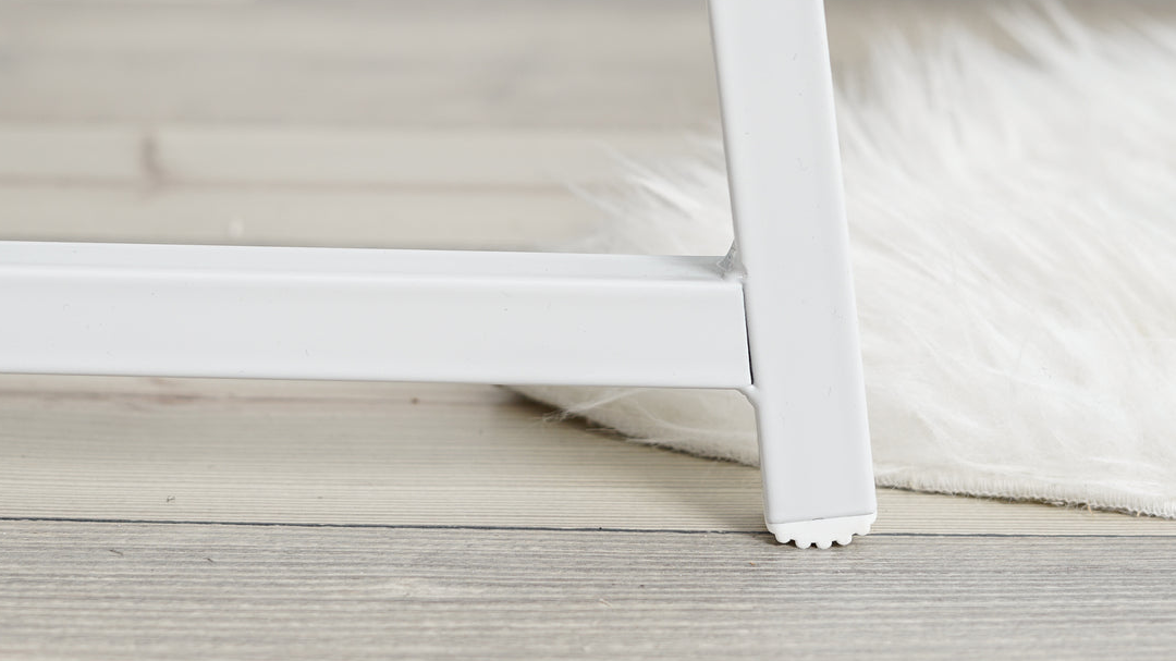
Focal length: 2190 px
How long is the white plastic foot cap? Answer in m.
0.02 m
What distance is the white plastic foot cap from the camera at? Answer in m.
0.51 m
